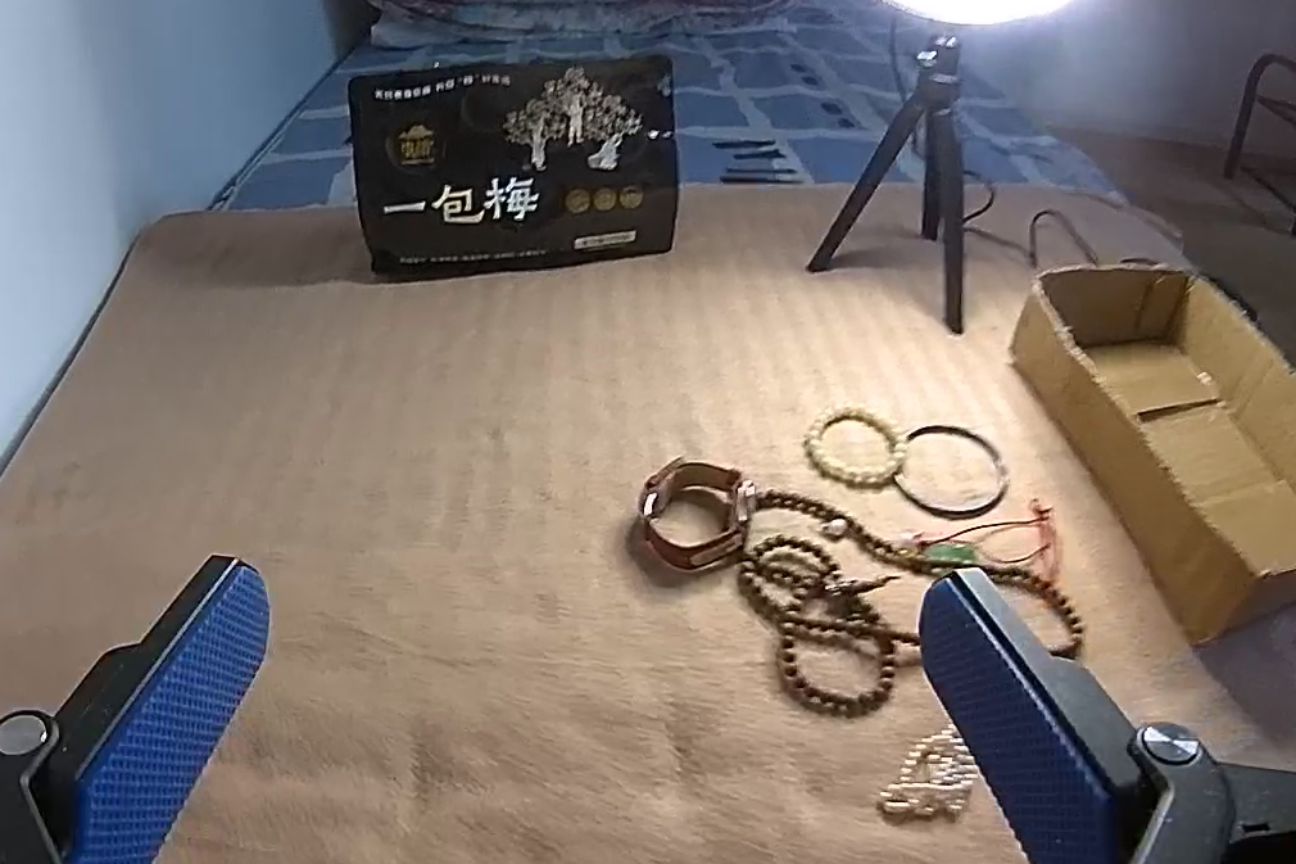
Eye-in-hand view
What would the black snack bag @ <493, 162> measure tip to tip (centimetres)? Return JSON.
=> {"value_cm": 23.4}
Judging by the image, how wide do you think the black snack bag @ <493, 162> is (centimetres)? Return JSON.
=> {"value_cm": 15.1}
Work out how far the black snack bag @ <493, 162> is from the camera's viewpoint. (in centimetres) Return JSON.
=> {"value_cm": 55.8}
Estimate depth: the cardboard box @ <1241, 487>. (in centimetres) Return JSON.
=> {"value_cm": 36.5}
